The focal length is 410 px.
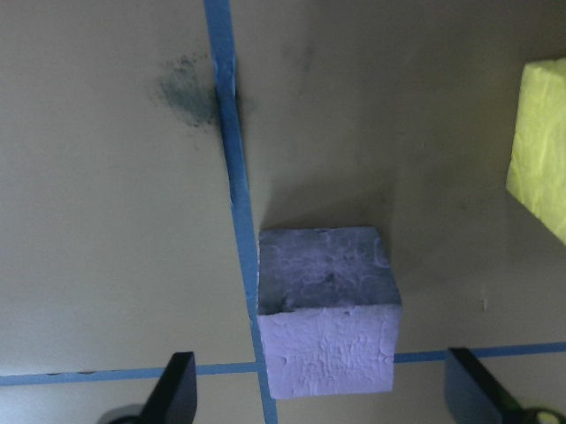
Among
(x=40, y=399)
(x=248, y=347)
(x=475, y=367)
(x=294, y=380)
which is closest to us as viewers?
(x=475, y=367)

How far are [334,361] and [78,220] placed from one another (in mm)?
147

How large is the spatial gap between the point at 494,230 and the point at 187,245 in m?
0.17

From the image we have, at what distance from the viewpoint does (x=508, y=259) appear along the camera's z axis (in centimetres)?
23.3

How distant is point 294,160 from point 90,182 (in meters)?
0.10

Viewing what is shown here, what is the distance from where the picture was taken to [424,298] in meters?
0.25

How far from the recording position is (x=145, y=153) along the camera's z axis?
0.19 metres

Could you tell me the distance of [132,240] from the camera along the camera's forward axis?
0.721 feet

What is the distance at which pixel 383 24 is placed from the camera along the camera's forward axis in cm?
16.8

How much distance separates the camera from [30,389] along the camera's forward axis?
281 mm

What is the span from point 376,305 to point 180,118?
0.12 metres

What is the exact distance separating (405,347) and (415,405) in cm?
6.6

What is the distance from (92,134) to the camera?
0.619 feet

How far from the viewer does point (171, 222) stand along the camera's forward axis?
0.703 ft

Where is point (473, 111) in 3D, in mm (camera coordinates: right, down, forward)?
(85, -45, 188)

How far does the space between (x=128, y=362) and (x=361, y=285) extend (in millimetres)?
178

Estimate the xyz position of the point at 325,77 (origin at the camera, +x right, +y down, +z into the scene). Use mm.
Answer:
(16, -58, 178)

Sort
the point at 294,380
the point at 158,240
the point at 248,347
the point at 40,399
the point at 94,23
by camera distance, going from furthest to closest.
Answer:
1. the point at 40,399
2. the point at 248,347
3. the point at 158,240
4. the point at 294,380
5. the point at 94,23

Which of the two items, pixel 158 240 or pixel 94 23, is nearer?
pixel 94 23

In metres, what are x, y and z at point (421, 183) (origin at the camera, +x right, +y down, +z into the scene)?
(0.067, -0.013, 0.206)

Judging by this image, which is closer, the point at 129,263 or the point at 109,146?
the point at 109,146

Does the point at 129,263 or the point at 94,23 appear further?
the point at 129,263

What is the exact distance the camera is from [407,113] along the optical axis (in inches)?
7.37
